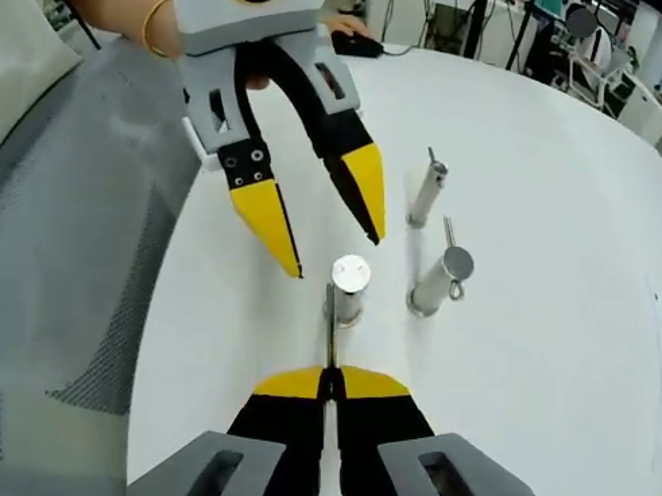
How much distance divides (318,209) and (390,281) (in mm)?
82

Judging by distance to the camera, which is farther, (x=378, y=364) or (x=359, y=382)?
(x=378, y=364)

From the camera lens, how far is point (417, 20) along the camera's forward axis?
1351mm

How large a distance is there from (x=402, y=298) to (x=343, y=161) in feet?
0.363

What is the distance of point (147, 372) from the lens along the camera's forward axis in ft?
0.531

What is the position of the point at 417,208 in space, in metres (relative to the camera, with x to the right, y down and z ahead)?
(0.066, -0.030, 0.209)

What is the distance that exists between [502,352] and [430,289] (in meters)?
0.088

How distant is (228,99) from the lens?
11.7 cm

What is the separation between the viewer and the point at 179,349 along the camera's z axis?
173 mm

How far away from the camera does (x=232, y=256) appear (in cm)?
20.9

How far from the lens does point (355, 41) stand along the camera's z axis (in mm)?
364

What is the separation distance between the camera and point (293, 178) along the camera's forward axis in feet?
0.814

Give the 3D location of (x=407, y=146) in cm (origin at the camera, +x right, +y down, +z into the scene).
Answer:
(7.9, -10.4, 27.3)

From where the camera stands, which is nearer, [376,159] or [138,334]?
[376,159]

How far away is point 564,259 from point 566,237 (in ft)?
0.102

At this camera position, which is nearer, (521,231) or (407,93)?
(521,231)

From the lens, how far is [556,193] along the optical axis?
254mm

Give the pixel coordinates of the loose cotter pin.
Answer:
(329, 322)
